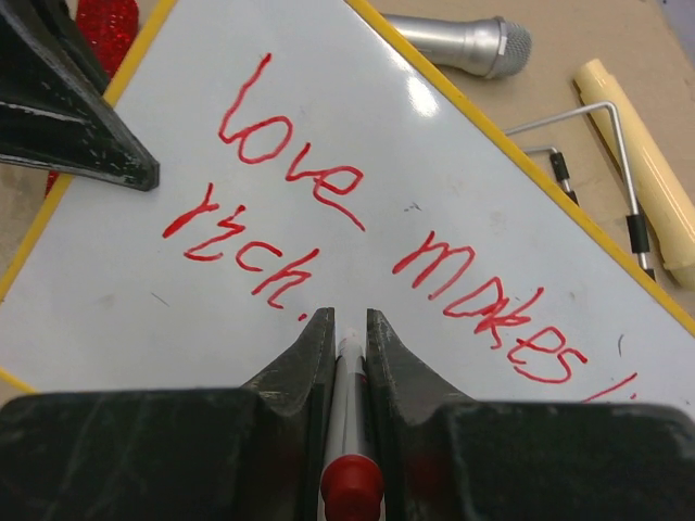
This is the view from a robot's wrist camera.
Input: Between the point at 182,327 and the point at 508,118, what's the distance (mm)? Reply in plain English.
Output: roughly 328 mm
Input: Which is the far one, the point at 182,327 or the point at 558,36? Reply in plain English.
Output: The point at 558,36, it's more distant.
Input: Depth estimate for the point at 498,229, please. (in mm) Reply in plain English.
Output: Close to 206 mm.
